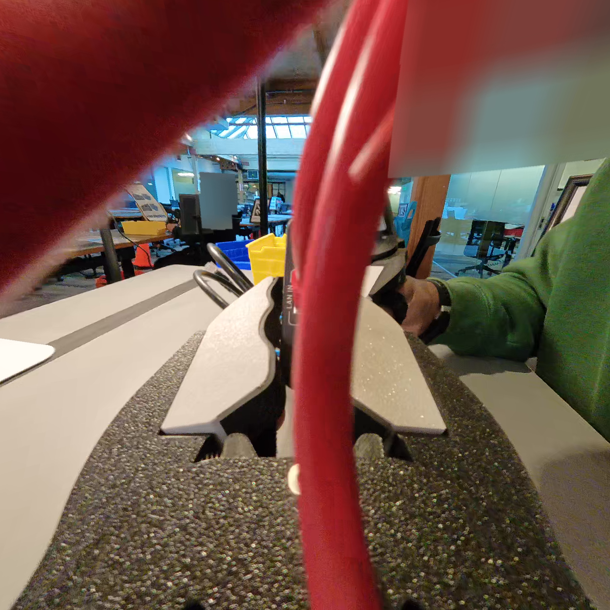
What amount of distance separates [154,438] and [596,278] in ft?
1.20

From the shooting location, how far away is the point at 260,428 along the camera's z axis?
0.247 ft

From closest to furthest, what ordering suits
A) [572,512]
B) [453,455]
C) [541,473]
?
[453,455] < [572,512] < [541,473]

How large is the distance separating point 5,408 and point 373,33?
0.37 m

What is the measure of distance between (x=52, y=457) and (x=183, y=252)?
253.3 centimetres

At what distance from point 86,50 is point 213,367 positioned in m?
0.07

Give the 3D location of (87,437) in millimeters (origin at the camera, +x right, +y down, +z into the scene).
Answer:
(-175, 107, 206)

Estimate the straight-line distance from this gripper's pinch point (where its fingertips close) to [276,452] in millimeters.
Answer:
139

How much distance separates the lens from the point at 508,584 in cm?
3.8

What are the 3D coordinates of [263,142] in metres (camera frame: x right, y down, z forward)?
(-0.238, -0.931, 1.469)

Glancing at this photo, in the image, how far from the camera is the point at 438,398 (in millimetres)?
69

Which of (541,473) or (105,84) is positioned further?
(541,473)

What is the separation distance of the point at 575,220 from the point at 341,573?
38.9 centimetres

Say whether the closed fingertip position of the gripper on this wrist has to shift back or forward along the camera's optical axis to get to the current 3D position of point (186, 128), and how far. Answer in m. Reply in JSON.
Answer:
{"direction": "back", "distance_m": 0.103}

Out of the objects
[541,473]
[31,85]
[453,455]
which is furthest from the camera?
[541,473]

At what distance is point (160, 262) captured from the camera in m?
2.43

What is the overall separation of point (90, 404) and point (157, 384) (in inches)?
9.48

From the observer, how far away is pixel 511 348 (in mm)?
319

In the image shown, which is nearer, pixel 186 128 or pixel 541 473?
pixel 186 128

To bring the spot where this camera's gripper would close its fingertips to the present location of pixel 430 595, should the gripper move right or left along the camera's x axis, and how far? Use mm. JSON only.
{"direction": "right", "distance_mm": 19}

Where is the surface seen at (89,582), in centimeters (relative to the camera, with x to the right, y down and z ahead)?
(-3.2, 4.1, 3.8)

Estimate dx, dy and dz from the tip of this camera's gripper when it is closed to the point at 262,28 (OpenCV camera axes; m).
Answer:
(-0.006, -0.030, -0.107)

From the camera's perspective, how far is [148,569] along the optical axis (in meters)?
0.04

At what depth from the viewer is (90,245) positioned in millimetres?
1690

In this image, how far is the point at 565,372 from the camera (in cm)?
27.2

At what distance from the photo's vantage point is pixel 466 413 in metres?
0.07

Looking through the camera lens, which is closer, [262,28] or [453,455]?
[262,28]
